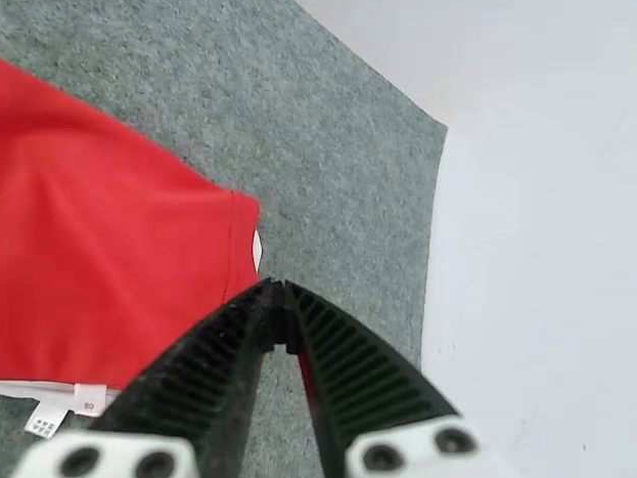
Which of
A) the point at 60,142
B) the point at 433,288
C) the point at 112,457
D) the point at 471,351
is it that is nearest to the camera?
the point at 112,457

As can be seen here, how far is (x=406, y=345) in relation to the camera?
46.4cm

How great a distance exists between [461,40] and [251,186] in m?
0.399

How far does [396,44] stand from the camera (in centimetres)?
63.2

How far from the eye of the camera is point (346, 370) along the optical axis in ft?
0.321

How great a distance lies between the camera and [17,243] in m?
0.208

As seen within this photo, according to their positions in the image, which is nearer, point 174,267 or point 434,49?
point 174,267

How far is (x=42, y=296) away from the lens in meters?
0.213

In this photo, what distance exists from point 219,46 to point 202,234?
6.72 inches

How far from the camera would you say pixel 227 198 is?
27.5 centimetres

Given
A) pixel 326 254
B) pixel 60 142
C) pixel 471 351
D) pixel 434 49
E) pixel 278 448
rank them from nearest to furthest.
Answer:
pixel 60 142
pixel 278 448
pixel 326 254
pixel 471 351
pixel 434 49

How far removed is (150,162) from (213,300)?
0.084 metres

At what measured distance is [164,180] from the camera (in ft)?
0.848

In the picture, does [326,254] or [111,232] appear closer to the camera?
[111,232]

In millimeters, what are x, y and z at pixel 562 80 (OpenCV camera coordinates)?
(255, -166, 488)

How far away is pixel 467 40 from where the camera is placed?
0.589m

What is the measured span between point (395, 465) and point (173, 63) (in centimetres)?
31.5

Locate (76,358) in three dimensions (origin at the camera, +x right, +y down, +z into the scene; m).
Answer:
(-0.115, 0.057, 0.222)

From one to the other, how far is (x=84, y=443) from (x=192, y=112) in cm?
28.7

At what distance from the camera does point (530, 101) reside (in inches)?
19.88

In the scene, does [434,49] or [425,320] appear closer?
[425,320]

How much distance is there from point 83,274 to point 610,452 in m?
0.392

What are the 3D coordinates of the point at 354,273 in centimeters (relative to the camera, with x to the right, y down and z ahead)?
(3.3, 3.2, 42.6)
